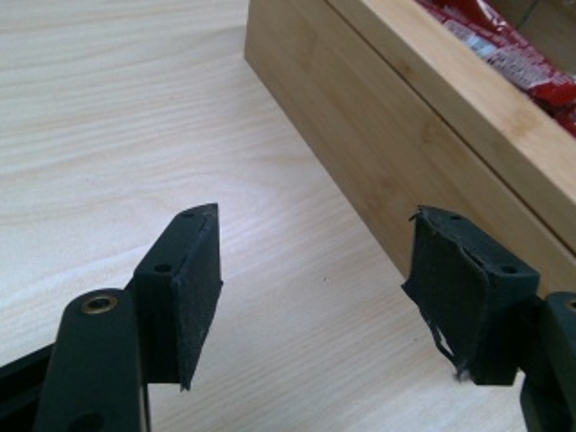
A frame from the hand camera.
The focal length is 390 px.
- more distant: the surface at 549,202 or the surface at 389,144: The surface at 389,144
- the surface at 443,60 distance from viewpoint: 14 centimetres
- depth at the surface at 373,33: 15 centimetres
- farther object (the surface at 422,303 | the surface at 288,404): The surface at 288,404
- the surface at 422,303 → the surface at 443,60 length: 9 centimetres
